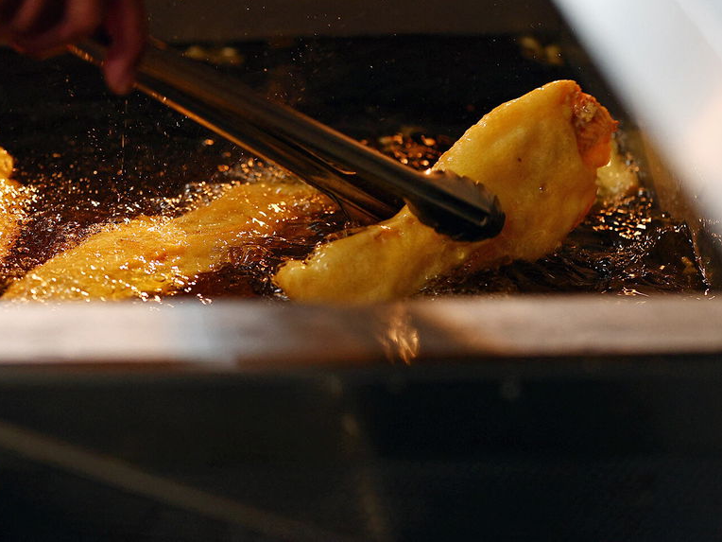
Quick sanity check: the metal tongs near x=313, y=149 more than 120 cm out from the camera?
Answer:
No.
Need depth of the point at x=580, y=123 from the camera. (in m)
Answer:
~0.767 m.
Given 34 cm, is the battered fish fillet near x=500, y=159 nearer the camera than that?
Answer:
No.
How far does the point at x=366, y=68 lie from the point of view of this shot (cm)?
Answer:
~90.0 cm.
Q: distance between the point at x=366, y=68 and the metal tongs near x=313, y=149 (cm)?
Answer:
~26.6 cm.
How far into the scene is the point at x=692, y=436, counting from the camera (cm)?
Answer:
~51.7 cm.
